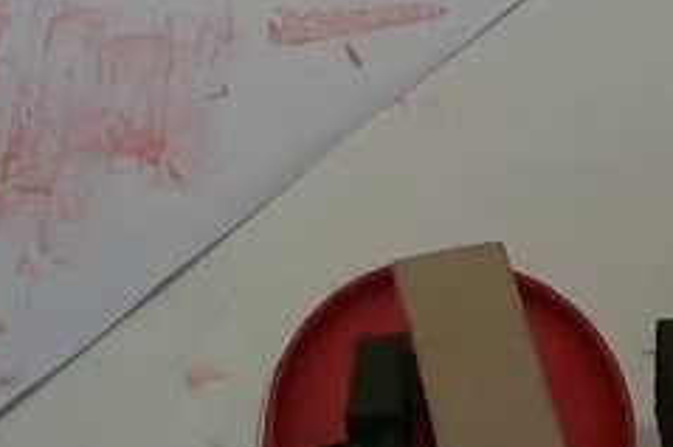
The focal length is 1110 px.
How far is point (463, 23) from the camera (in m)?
0.281
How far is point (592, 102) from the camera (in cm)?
27.3
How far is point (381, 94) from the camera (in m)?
0.261
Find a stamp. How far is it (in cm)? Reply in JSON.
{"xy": [480, 397], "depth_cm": 16.4}
